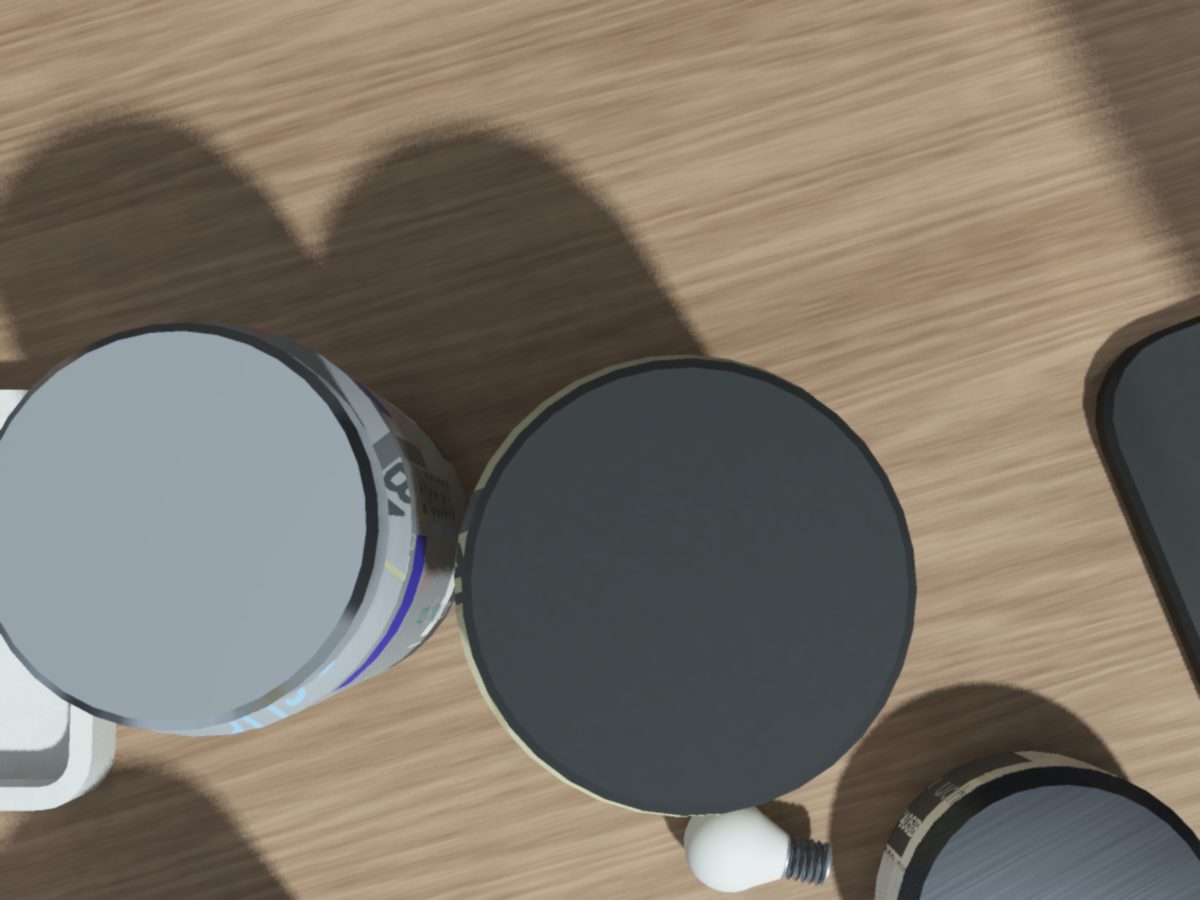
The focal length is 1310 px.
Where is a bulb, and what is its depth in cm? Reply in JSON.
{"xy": [751, 852], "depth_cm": 33.9}
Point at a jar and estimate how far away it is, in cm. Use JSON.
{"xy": [685, 585], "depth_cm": 23.3}
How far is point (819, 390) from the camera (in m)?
0.372
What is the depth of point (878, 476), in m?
0.234
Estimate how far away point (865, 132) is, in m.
0.378
